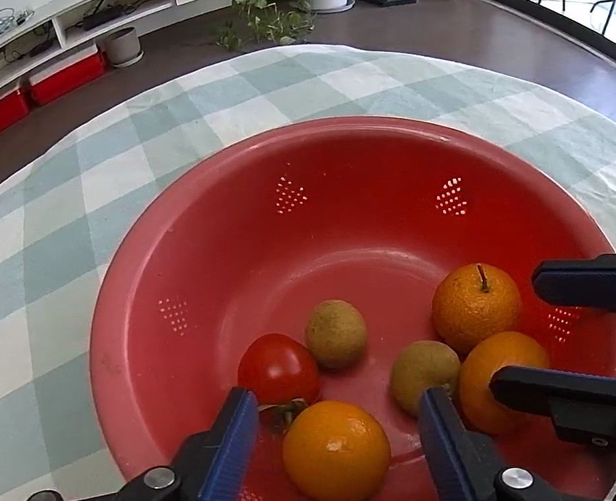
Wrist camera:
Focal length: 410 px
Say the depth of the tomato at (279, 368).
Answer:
14 cm.
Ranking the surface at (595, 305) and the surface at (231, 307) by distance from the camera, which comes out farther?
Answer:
The surface at (231, 307).
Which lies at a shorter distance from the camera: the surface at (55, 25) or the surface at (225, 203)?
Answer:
The surface at (225, 203).
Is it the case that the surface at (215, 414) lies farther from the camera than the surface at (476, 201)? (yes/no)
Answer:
No.
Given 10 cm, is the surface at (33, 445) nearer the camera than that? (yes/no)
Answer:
No.
